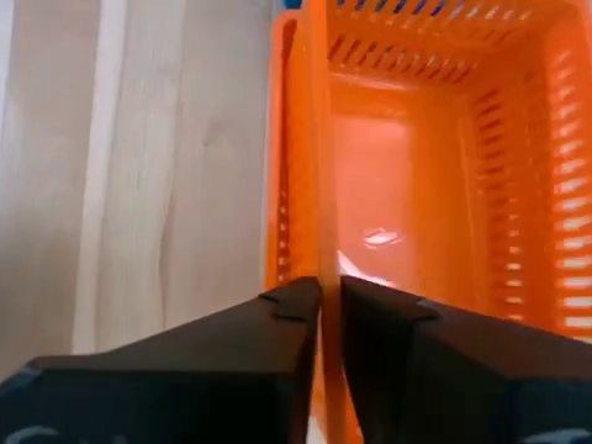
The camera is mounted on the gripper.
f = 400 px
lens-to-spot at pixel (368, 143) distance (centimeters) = 20.4
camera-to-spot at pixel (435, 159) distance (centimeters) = 20.7
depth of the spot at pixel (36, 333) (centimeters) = 20.5
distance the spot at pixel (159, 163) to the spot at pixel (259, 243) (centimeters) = 7.3
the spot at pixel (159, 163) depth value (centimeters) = 22.4
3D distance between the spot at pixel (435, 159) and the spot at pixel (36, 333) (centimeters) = 22.7
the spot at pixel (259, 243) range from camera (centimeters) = 21.6
